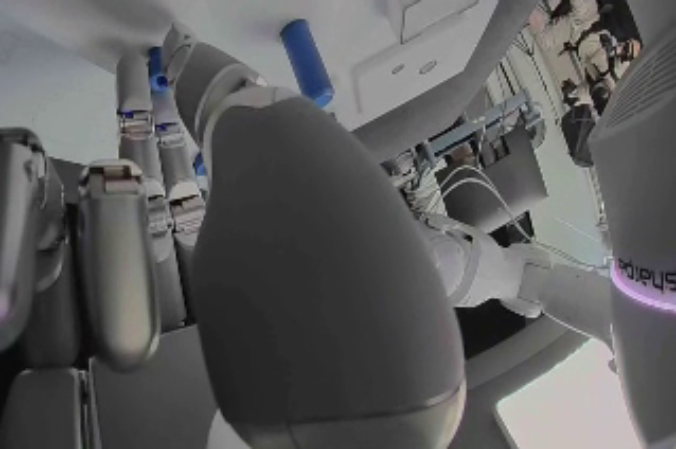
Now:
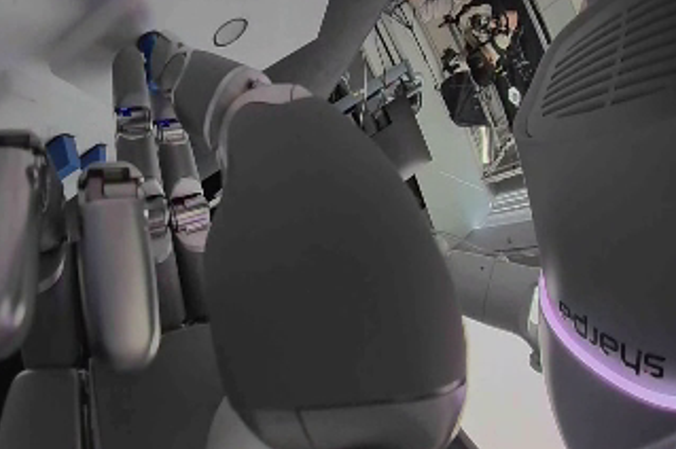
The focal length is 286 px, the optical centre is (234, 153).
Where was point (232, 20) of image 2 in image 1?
[429, 63]
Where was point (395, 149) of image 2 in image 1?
[510, 181]
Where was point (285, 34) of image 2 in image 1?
[446, 71]
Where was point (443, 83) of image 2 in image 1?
[564, 117]
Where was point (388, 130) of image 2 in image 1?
[506, 161]
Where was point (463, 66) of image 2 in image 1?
[583, 99]
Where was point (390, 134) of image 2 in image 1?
[507, 165]
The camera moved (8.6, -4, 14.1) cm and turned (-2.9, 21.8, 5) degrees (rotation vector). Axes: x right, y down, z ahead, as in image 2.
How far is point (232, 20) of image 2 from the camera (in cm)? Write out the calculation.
Match in image 1: (429, 63)
Lens distortion: too large to triangulate
Estimated depth ≈ 15.0 cm
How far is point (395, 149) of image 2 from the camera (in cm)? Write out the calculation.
Match in image 1: (510, 181)
Lens distortion: too large to triangulate
Estimated depth ≈ 131.3 cm
